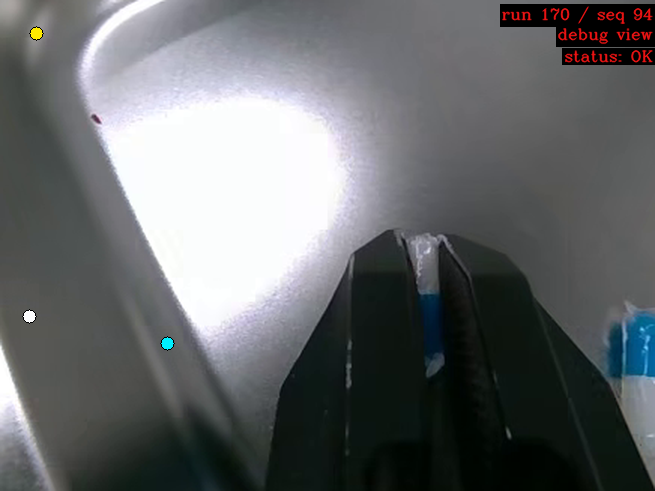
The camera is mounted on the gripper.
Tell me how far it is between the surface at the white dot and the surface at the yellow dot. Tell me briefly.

Estimated: 61 millimeters.

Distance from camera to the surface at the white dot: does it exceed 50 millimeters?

yes

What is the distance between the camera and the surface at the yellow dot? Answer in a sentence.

I'd say 116 millimeters.

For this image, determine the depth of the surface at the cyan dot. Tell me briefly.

Roughly 102 millimeters.

